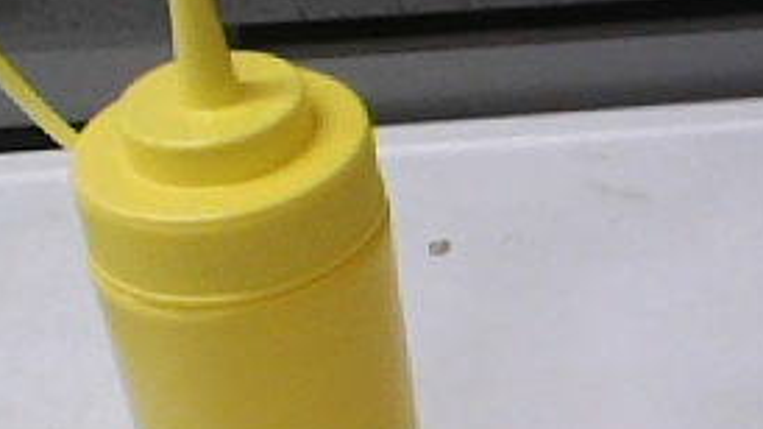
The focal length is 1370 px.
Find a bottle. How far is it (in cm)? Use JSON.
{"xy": [224, 176], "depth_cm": 26.3}
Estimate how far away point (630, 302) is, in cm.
49.0
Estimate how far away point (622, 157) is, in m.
0.566
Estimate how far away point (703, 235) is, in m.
0.520
